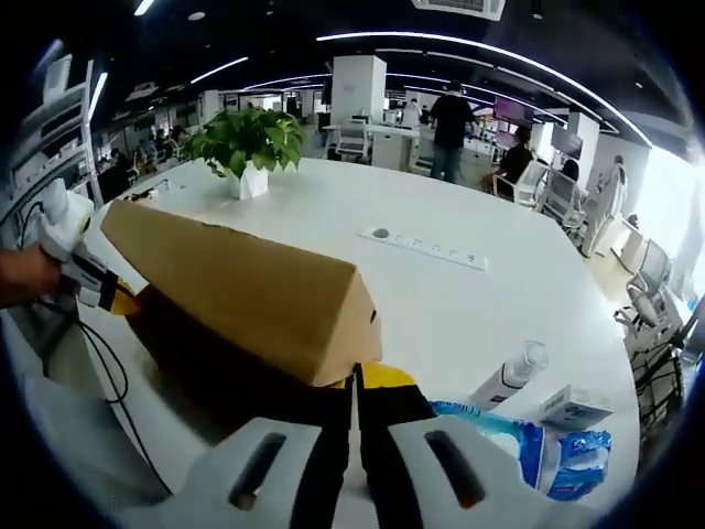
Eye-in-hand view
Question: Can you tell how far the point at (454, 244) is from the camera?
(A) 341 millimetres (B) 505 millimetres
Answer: B

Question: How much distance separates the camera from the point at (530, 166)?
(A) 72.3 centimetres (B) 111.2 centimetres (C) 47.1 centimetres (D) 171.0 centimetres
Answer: D

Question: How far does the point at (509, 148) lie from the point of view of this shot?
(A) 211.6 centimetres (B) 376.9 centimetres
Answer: A

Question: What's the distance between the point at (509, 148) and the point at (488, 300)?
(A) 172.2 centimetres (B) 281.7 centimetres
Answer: B

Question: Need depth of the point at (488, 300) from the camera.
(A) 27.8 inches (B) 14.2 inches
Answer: B

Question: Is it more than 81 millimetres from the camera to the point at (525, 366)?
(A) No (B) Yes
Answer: B

